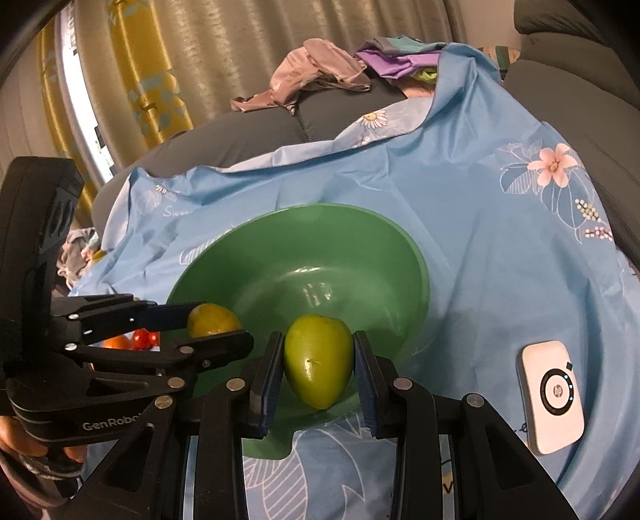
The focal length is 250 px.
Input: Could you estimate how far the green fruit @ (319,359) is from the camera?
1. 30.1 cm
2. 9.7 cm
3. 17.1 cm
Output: 2.
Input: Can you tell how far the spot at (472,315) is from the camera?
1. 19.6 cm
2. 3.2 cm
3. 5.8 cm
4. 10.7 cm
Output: 1.
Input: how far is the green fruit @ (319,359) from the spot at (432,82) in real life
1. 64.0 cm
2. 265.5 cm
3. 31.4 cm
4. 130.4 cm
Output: 1.
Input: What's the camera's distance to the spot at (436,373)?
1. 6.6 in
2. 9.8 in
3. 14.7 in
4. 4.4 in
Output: 1.
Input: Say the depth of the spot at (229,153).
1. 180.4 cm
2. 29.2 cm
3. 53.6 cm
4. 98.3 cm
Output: 3.
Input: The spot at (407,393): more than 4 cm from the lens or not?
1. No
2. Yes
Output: 2.
